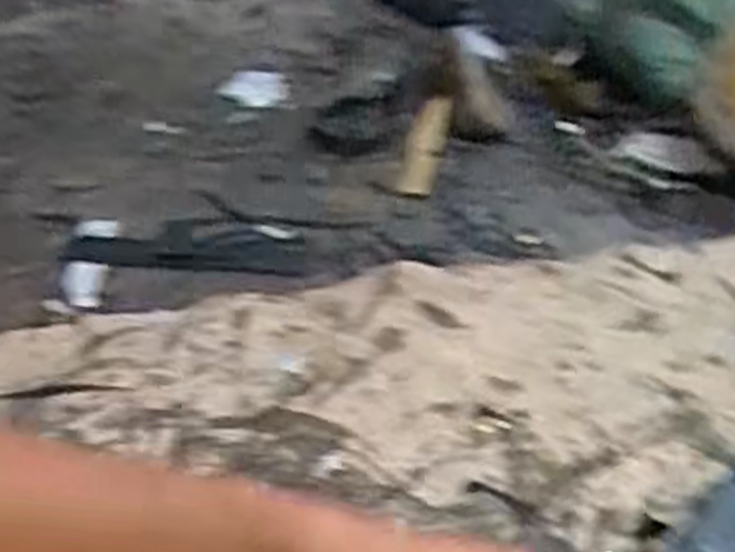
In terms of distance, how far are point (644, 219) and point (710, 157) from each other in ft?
0.362

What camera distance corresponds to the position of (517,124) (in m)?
1.352

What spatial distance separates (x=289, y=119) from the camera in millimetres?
1419

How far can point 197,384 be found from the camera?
958 mm

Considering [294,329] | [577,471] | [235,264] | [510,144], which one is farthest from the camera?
[510,144]

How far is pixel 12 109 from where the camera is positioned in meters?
1.558

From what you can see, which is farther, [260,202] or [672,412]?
[260,202]

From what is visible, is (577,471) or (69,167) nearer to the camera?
(577,471)

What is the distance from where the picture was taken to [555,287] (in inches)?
42.56

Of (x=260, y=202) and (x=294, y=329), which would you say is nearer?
(x=294, y=329)

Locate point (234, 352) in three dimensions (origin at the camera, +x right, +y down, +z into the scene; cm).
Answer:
(-13.2, 7.7, 99.5)

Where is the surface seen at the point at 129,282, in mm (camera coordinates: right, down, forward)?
(-268, 9, 1139)

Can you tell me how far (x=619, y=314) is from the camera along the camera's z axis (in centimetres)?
105.7

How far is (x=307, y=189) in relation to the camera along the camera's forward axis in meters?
1.263

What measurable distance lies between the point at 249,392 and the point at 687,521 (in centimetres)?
41.5

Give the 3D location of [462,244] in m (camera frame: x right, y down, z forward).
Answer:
(0.115, -0.037, 1.207)

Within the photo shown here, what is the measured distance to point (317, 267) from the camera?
1.160 meters

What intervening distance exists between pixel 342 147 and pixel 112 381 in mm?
566

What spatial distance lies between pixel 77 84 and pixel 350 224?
610 mm

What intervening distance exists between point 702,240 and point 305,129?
1.843 ft

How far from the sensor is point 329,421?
912mm

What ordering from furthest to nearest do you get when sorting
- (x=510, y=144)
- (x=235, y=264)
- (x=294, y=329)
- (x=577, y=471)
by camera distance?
(x=510, y=144) > (x=235, y=264) > (x=294, y=329) > (x=577, y=471)

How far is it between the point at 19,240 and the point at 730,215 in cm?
86.6
